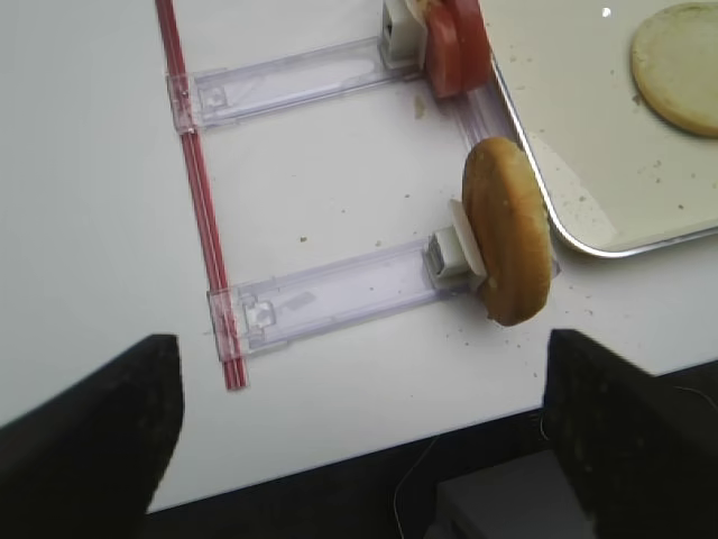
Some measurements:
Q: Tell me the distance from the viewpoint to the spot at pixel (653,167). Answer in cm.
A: 32.0 centimetres.
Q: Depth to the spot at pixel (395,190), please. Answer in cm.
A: 32.2 centimetres.
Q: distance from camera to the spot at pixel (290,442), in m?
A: 0.284 metres.
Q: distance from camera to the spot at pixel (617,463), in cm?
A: 9.1 centimetres.
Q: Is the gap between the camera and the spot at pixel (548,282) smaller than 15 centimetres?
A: No.
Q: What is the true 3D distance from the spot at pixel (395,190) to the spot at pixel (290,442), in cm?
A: 15.0 centimetres.
